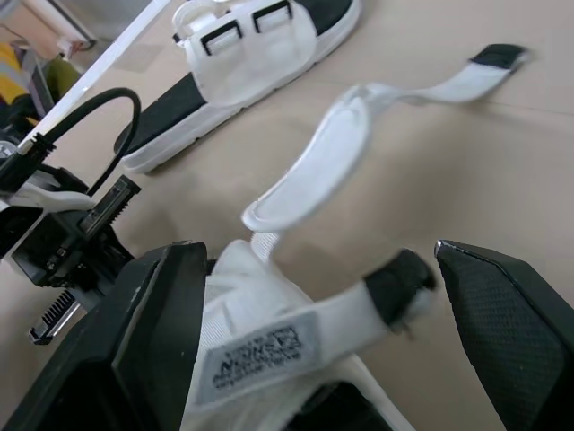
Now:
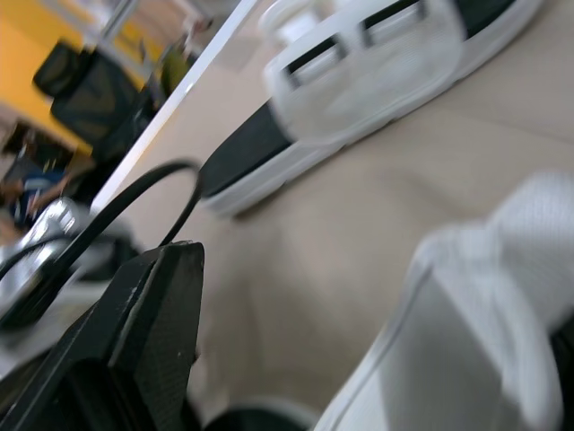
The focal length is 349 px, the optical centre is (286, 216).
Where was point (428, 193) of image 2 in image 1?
[300, 127]
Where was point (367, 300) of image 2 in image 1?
hidden
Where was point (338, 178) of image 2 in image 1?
[239, 130]
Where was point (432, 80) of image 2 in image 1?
[300, 60]
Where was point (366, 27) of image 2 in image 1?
[254, 18]
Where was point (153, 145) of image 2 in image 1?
hidden
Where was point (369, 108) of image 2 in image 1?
[260, 78]
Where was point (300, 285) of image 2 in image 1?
[215, 201]
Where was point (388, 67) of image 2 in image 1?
[271, 49]
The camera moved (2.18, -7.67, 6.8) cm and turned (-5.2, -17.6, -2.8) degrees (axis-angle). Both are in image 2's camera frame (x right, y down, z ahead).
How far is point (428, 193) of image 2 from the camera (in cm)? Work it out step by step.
Same point in image 1: (300, 127)
Lens distortion: small
With the camera's turn undone = (300, 127) rotated by (5.2, 17.6, 2.8) degrees = (420, 89)
Disparity in y = 89 - 193 = -104 px
Pixels from centre = 89 - 216 = -127 px
Depth = (focal length · move down - pixels from centre · move ahead) / disparity = (349 · (-7.67) - (-127) · 6.8) / (-104) = (-2676.83 - (-863.6)) / (-104) = -1813.23 / (-104) = 17.4 cm
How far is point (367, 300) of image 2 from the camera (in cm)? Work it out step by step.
Same point in image 1: hidden, so can't triangulate
Estimated depth ≈ 16.7 cm
